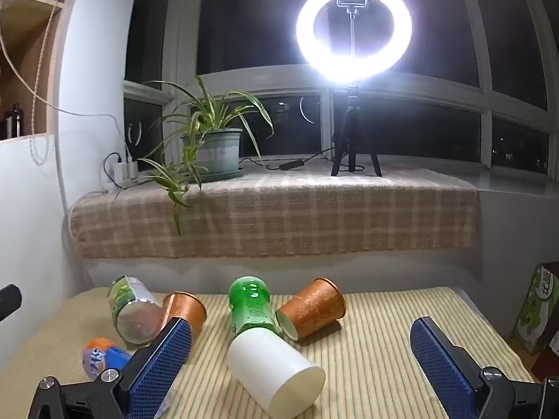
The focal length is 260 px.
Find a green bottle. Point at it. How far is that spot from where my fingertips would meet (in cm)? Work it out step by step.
Where the fingertips would meet: pixel (303, 315), depth ≈ 12.9 cm
Green bottle: pixel (250, 306), depth ≈ 35.5 cm
Forward = object depth - fingertip depth = 35.5 - 12.9 = 22.6 cm
Right of the fingertips ≈ -7.2 cm
Down from the fingertips ≈ 5.1 cm
Straight-line distance = sqrt(forward^2 + right^2 + down^2) = sqrt(22.6^2 + (-7.2)^2 + 5.1^2) = 24.3 cm
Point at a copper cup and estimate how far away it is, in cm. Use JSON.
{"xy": [313, 308], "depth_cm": 36.1}
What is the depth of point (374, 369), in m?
0.31
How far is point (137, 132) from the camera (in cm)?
83.6
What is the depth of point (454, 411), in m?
0.06
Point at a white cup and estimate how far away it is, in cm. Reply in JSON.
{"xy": [276, 371], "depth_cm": 22.9}
